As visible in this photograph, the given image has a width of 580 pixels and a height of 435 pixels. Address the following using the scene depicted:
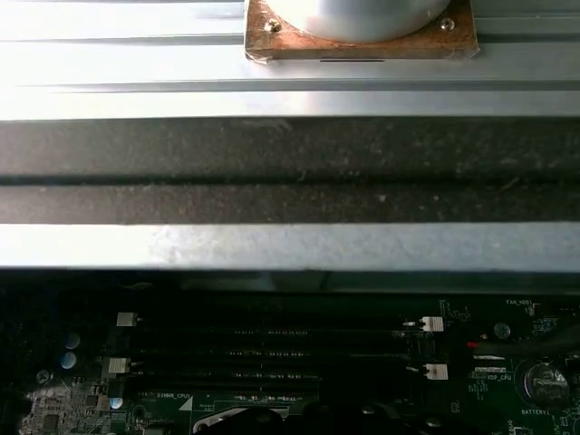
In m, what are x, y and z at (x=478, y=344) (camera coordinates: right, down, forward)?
(0.092, 0.061, 0.175)

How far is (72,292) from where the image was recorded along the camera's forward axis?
0.189m

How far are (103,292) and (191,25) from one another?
19.8 cm

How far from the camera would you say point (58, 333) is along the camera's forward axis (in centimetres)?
18.2

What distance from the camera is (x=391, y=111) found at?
0.783ft

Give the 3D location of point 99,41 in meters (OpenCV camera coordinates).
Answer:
(-0.141, -0.133, 0.261)

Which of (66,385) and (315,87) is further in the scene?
(315,87)

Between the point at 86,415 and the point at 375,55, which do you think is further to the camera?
the point at 375,55

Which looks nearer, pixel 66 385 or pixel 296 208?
pixel 296 208

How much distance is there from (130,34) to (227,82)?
87 mm

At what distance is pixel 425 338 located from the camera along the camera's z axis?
0.172m

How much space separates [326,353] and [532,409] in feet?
0.326

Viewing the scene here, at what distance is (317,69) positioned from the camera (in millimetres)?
247

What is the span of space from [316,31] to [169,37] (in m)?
0.108

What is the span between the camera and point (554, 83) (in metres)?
0.240

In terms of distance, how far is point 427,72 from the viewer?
24.5 cm

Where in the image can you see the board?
(272, 362)

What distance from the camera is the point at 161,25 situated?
0.863 feet
